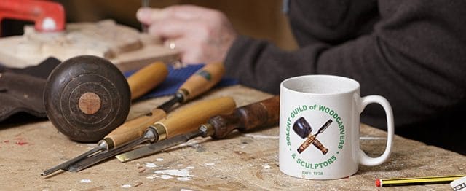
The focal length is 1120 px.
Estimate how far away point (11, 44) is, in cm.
154.7
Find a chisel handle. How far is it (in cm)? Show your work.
Pixel: (192, 117)
Edges: (156, 131), (234, 100)
Span in pixels = √((234 − 156)² + (131 − 100)²) = 84 px
Actual span ≈ 8.9 cm
Depth = focal length × actual span ÷ span in pixels = 1120 × 8.9 ÷ 84 = 118.7 cm
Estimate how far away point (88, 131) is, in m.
1.155
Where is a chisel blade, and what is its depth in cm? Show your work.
Pixel: (157, 146)
Edges: (118, 159), (202, 133)
Span in pixels = √((202 − 118)² + (159 − 133)²) = 88 px
Actual span ≈ 8.9 cm
Depth = focal length × actual span ÷ span in pixels = 1120 × 8.9 ÷ 88 = 113.3 cm
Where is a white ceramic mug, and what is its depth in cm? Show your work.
Pixel: (325, 127)
Edges: (315, 75), (334, 177)
Span in pixels = √((334 − 315)² + (177 − 75)²) = 104 px
Actual span ≈ 9.9 cm
Depth = focal length × actual span ÷ span in pixels = 1120 × 9.9 ÷ 104 = 106.6 cm
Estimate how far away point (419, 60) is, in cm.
136.8
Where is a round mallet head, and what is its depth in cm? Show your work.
Pixel: (87, 98)
Edges: (44, 95), (130, 100)
Span in pixels = √((130 − 44)² + (100 − 95)²) = 86 px
Actual span ≈ 8.9 cm
Depth = focal length × actual span ÷ span in pixels = 1120 × 8.9 ÷ 86 = 115.9 cm
